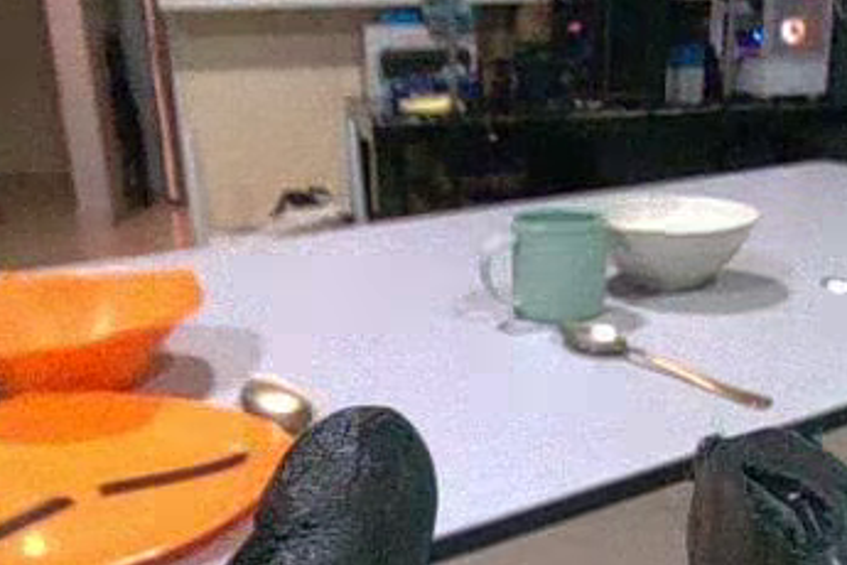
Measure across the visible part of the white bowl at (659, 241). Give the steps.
Actual size ~ 10.2 cm
Opposite edges: (614, 241), (742, 241)
Size in pixels = 742 - 614 = 128 px
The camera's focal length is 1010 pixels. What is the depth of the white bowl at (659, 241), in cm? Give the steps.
Distance = focal length * actual size / size in pixels = 1010 * 10.2 / 128 = 80.5 cm
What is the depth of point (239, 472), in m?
0.502
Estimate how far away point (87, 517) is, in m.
0.457
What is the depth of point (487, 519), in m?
0.462
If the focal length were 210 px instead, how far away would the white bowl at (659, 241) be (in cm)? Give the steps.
Distance = focal length * actual size / size in pixels = 210 * 10.2 / 128 = 16.7 cm
